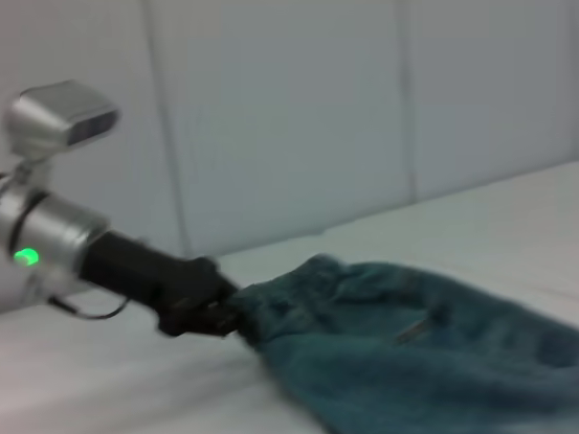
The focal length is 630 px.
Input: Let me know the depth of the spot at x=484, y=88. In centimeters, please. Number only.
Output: 106.5
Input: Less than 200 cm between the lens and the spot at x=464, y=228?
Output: yes
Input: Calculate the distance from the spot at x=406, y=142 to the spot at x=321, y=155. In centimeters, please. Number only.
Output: 15.6
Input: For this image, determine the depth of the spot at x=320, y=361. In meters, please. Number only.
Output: 0.436
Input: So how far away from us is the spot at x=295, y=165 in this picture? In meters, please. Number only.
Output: 0.931
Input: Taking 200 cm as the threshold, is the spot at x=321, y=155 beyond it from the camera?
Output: no
